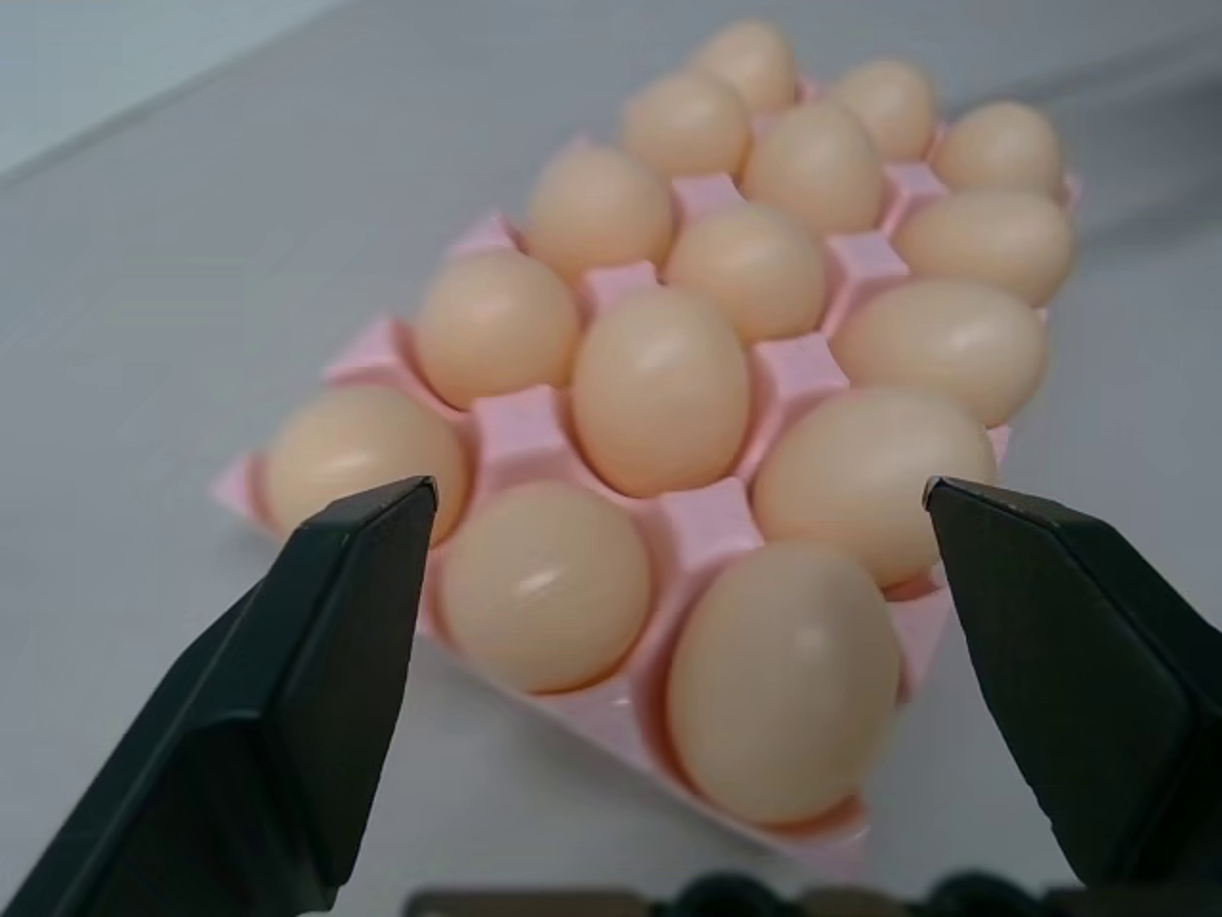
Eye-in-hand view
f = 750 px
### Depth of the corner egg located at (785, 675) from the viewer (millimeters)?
114

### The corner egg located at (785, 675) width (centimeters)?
4

